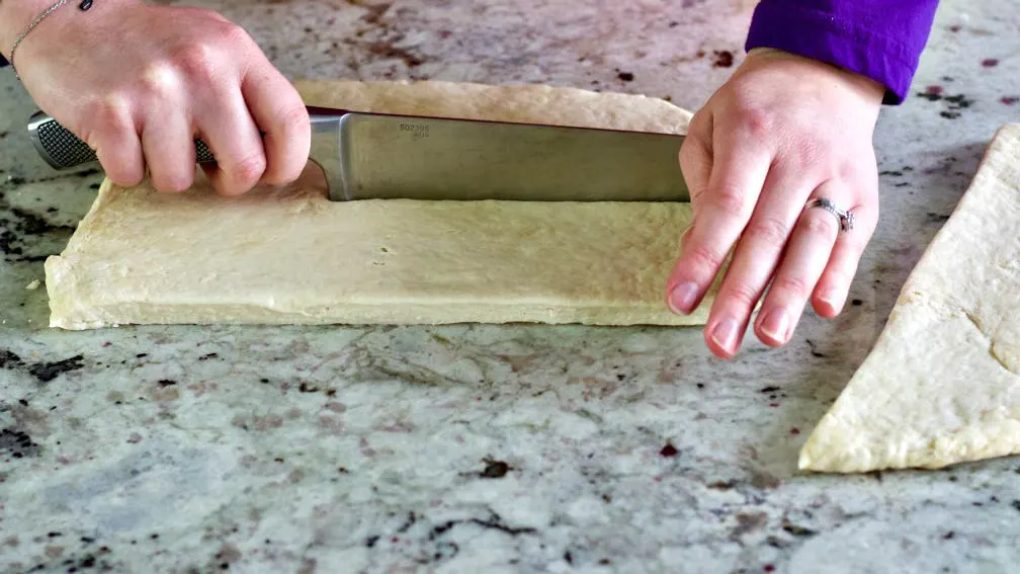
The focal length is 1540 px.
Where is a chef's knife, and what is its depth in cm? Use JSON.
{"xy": [457, 158], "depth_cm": 78.5}
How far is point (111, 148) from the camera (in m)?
0.736
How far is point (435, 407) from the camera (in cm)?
70.7
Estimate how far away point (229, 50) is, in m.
0.743
